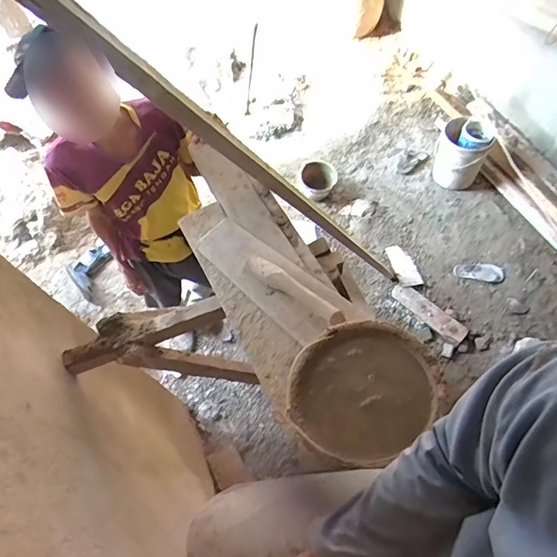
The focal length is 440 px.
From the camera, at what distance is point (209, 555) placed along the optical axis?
63.4 centimetres

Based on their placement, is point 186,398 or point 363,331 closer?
point 363,331

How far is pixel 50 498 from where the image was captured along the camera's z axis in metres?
0.733

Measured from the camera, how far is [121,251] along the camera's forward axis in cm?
175.6

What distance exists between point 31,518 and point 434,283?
8.400 ft

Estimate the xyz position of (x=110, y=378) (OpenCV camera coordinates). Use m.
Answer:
(-0.517, 0.308, 1.339)

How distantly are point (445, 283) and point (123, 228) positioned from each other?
6.599 feet

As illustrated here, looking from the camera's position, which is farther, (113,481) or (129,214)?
(129,214)

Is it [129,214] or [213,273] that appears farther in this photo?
[129,214]

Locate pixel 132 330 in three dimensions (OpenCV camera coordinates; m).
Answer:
(-0.357, 0.128, 1.071)

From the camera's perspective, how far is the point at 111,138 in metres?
1.282

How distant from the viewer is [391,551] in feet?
1.633

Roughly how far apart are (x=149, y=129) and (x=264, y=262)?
683 millimetres

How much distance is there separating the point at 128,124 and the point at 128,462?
3.233 ft

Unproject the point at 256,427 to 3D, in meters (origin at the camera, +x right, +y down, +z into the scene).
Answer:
(-0.123, 0.833, 2.437)

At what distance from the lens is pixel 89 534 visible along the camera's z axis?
0.808 m

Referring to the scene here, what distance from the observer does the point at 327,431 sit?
722 millimetres

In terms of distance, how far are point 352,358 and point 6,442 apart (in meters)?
0.575

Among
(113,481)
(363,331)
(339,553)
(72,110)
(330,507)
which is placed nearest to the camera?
(339,553)

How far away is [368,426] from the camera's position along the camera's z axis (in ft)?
2.369

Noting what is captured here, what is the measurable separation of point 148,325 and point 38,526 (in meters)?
0.476

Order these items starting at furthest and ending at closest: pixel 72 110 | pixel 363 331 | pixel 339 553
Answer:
1. pixel 72 110
2. pixel 363 331
3. pixel 339 553

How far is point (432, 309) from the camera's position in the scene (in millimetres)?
2705
